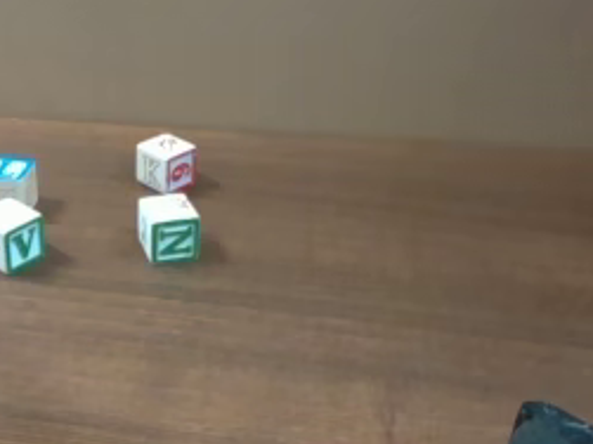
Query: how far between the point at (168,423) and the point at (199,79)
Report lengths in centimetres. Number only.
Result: 33.5
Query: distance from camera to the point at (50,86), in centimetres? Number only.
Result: 60.8
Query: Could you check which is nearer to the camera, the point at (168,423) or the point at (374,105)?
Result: point at (168,423)
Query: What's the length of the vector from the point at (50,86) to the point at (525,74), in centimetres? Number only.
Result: 37.6
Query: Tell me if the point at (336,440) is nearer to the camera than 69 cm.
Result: yes
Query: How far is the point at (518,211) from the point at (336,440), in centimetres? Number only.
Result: 26.7
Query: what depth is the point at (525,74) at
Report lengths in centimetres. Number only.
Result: 62.9
